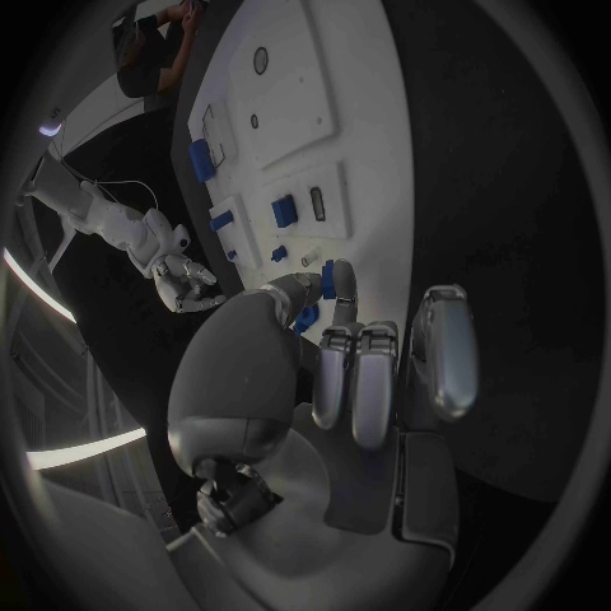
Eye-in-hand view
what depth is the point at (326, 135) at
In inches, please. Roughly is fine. about 4 inches
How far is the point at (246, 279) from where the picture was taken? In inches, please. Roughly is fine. about 16 inches
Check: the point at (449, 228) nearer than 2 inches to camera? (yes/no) no
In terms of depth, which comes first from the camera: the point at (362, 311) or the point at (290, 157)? the point at (290, 157)
